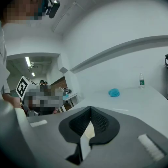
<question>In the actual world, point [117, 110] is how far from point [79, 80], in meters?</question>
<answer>Straight line: 1.305 meters.</answer>
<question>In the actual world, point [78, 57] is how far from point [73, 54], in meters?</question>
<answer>Straight line: 0.228 meters.</answer>
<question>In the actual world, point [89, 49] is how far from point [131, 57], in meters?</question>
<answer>Straight line: 0.834 meters.</answer>
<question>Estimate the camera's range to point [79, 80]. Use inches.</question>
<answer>The depth is 59.9 inches.</answer>
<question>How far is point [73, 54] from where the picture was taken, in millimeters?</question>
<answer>Point [73, 54] sits about 1265 millimeters away.</answer>
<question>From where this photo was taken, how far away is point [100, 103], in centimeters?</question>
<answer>Its depth is about 52.2 centimeters.</answer>
